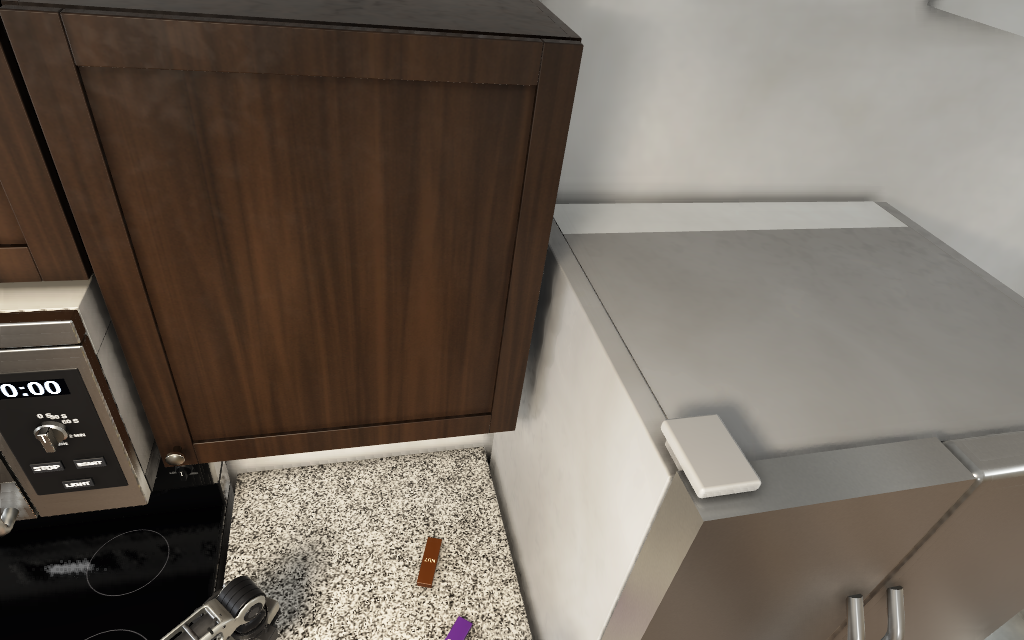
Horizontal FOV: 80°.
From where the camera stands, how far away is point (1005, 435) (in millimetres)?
848

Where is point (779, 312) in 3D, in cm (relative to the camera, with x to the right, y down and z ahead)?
(46.1, -1.3, 105.7)

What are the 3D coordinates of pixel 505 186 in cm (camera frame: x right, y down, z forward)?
(-1.0, -19.7, 90.4)

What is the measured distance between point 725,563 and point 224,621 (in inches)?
31.21

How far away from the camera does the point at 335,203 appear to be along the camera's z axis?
0.858 meters

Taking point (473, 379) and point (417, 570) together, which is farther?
point (417, 570)

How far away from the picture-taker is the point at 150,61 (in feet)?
2.267

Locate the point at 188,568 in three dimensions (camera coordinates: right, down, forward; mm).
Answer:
(-728, 559, 1381)

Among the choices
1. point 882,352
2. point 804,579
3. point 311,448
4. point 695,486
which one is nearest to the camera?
point 695,486

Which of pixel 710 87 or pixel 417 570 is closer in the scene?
pixel 710 87

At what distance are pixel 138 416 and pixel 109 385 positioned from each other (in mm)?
130

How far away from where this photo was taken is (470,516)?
1578mm

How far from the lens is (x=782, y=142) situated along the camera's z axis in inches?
53.16

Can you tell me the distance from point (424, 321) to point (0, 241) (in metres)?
0.572

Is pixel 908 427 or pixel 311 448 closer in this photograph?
pixel 908 427

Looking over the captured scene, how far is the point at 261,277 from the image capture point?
90.4 cm

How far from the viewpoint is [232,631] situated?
102.3 centimetres

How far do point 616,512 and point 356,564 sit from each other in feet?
2.618

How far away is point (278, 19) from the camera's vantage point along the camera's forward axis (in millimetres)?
712

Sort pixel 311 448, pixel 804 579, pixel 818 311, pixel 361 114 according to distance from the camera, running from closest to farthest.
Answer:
pixel 361 114, pixel 804 579, pixel 818 311, pixel 311 448

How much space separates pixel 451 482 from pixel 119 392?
906 millimetres

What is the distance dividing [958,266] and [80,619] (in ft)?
6.426

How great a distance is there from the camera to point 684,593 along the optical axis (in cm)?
78.8
